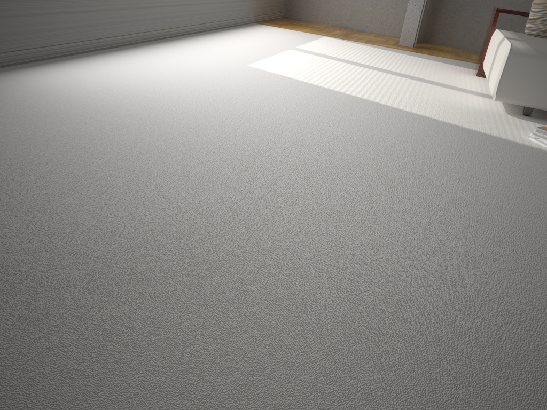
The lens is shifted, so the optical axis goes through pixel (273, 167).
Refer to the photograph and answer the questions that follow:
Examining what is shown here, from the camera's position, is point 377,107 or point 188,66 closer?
point 377,107

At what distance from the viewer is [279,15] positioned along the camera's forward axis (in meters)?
7.80

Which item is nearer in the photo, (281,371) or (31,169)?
(281,371)

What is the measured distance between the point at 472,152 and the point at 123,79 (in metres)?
2.27

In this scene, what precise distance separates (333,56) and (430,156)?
9.11 ft

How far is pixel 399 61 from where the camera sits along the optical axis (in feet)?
17.7

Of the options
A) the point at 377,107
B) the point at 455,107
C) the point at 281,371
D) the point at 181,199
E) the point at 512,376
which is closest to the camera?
the point at 281,371

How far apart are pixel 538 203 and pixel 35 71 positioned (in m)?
3.03

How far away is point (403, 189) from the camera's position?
212 cm

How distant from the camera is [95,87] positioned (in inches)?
115

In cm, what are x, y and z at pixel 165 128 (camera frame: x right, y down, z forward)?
(-56, -20, 244)

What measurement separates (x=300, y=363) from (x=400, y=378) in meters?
0.24

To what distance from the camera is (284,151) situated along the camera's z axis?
2.36m

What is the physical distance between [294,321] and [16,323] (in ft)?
2.22

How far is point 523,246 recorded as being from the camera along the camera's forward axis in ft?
5.86

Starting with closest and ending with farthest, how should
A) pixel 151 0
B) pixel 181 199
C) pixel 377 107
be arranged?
pixel 181 199, pixel 377 107, pixel 151 0

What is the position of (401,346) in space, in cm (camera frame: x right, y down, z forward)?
(33, 46, 122)

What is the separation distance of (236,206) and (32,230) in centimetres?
69

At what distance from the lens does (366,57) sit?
5.32 meters

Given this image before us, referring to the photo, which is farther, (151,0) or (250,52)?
(250,52)

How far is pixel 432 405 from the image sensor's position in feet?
3.47

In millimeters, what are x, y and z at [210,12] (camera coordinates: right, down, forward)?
(-737, -1817, 5542)

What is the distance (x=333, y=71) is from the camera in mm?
4380
